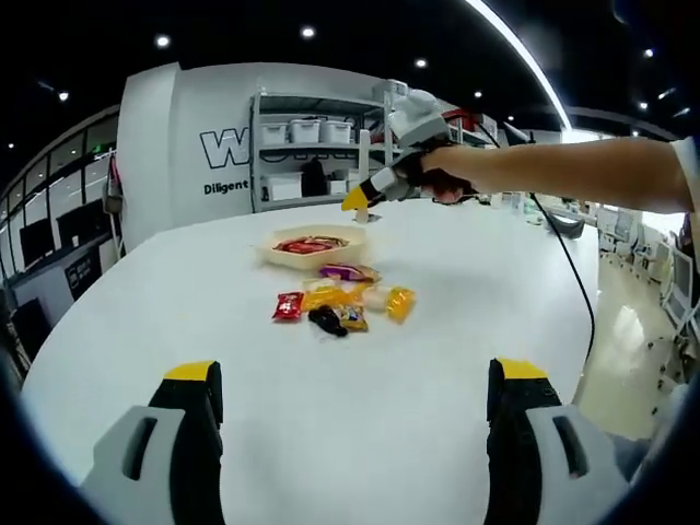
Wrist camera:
range to the white round table seen at x=164, y=295 ... 26 cm
distance between point x=464, y=130 and point x=179, y=155 ... 419 cm
